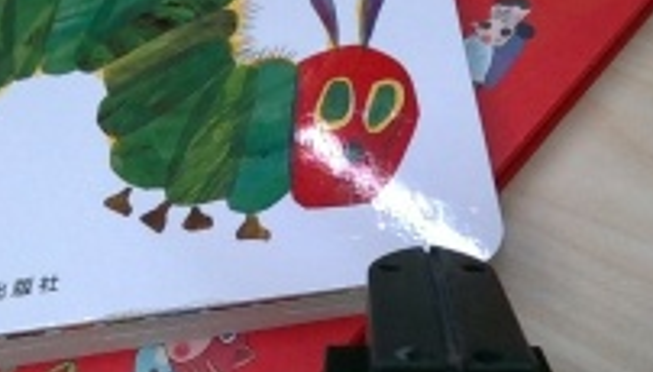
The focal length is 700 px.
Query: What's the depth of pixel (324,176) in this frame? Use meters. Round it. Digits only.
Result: 0.14
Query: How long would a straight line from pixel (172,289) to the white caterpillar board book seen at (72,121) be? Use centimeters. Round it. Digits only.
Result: 6
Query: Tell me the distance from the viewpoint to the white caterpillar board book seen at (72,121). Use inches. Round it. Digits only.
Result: 7
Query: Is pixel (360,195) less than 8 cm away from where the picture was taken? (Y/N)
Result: N.
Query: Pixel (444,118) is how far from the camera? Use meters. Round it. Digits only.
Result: 0.14
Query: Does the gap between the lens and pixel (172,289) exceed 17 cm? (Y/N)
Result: N.
